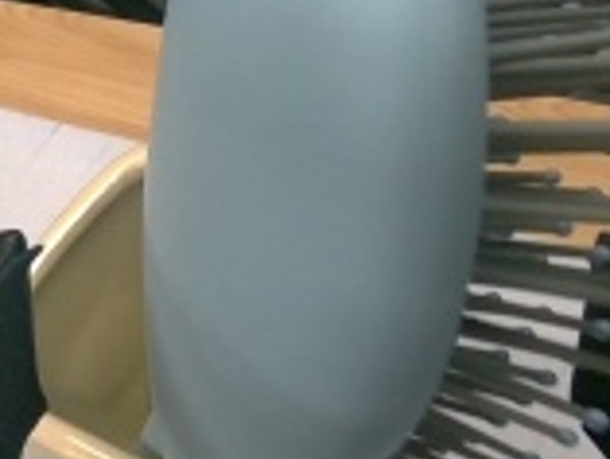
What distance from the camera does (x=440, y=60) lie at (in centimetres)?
7.2

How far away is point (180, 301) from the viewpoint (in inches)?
4.25

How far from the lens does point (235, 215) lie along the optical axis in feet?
0.306

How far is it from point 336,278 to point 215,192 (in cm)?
2.1

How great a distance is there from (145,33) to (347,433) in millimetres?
417

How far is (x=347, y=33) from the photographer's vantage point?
0.076 metres

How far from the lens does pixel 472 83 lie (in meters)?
0.068

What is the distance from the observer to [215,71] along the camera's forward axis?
92mm

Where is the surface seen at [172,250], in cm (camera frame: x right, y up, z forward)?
(-1.7, -0.3, 10.8)

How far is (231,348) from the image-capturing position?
0.318 ft

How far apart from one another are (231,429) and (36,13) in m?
0.443

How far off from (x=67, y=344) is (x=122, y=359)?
0.026 metres

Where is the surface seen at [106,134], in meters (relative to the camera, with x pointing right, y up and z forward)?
(-0.098, 0.046, 0.410)

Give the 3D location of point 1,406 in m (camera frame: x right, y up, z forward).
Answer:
(-0.032, -0.019, 0.087)

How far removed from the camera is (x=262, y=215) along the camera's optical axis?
0.293 feet

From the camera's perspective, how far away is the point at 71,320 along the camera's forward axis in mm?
202
